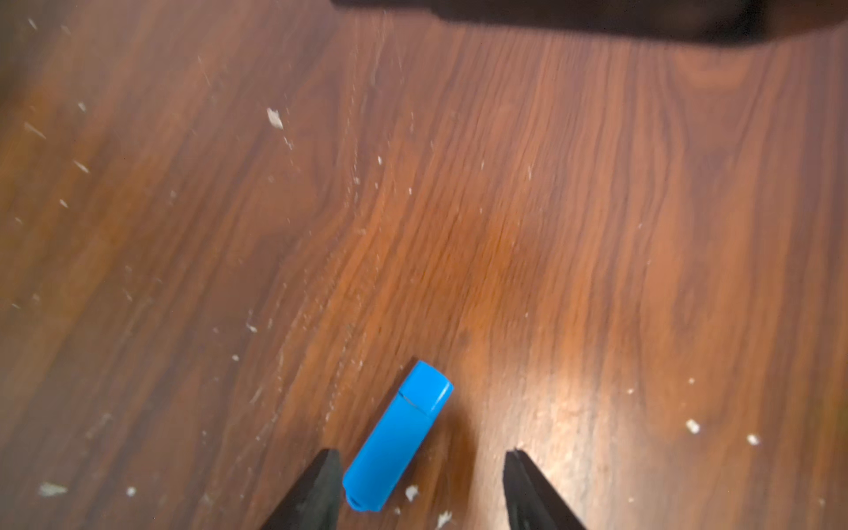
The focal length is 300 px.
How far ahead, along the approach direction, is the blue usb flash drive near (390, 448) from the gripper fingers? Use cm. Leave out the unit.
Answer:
0.8
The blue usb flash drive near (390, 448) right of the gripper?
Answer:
No.
